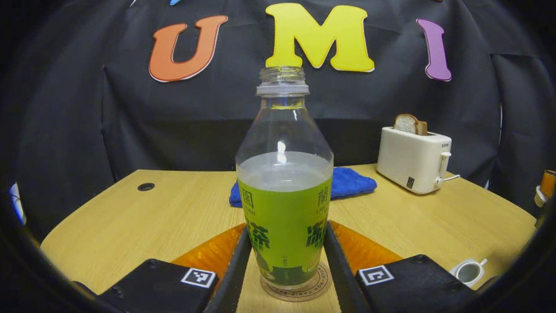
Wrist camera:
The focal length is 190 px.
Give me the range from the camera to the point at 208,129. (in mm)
510 millimeters
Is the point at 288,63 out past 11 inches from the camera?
yes
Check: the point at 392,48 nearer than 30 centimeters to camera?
no
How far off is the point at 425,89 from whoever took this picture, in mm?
485 millimeters
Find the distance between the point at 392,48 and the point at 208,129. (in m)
0.668 meters
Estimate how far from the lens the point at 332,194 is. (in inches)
14.6 inches
